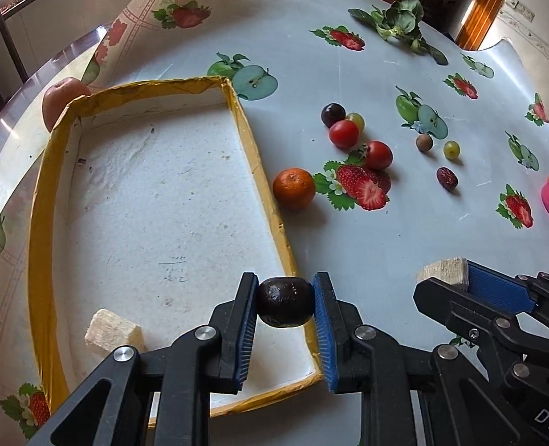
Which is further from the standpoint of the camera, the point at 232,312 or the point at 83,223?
the point at 83,223

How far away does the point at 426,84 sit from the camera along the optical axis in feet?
1.18

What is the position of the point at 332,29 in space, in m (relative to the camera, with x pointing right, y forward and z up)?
(0.092, 0.357, 0.313)

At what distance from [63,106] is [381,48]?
47.4cm

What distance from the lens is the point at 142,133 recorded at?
25.7 cm

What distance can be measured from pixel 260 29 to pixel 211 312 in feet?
1.25

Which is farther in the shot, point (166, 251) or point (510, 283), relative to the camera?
point (166, 251)

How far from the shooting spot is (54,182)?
188 mm

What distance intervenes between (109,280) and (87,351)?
0.06m

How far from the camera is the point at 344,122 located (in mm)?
266

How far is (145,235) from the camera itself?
210 millimetres

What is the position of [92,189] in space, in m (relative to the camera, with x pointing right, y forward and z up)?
(-0.175, 0.221, 0.030)

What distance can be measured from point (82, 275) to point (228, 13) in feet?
1.36

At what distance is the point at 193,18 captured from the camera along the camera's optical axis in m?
0.33

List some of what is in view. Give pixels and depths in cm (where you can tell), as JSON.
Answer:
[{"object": "yellow-rimmed tray", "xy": [262, 167]}, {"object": "dark round fruit", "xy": [285, 302], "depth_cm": 10.9}, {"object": "apple", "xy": [60, 98], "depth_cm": 21.1}, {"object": "dark grape", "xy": [332, 114], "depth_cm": 27.8}, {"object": "brown fruit", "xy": [424, 143], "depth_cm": 29.0}, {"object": "mandarin", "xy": [294, 187], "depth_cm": 21.8}]

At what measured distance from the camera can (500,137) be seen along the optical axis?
0.34 m

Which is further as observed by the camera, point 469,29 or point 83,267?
point 469,29

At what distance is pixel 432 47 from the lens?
1.354 feet
